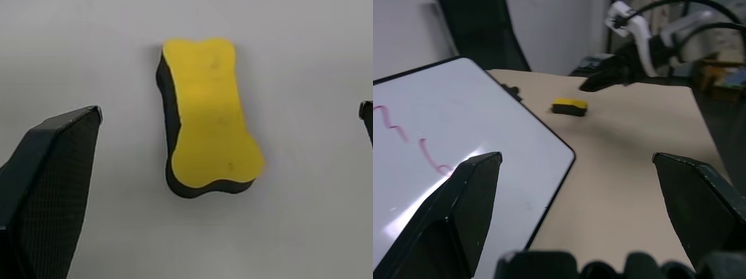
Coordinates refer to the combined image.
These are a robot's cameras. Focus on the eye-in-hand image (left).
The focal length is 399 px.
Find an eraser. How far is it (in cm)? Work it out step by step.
Pixel: (207, 116)
Edges: (202, 40), (216, 191)
Span in pixels = √((216 − 202)² + (191 − 40)²) = 152 px
Physical span ≈ 7.2 cm
Distance = focal length × physical span ÷ span in pixels = 399 × 7.2 ÷ 152 = 18.9 cm
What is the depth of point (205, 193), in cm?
17.4
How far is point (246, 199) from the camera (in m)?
0.176
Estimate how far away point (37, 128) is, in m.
0.080
